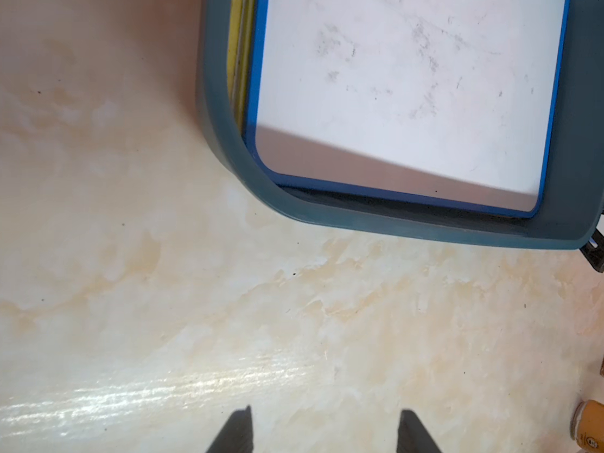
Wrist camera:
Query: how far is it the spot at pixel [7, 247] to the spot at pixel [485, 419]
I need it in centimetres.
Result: 41.3 centimetres.
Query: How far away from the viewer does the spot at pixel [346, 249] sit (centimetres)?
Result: 24.7 centimetres.
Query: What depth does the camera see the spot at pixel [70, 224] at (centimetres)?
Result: 16.9 centimetres.
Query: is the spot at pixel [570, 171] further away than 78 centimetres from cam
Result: No.
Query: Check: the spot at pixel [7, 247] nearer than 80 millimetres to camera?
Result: No.
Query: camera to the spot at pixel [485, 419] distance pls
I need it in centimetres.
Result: 36.6 centimetres.
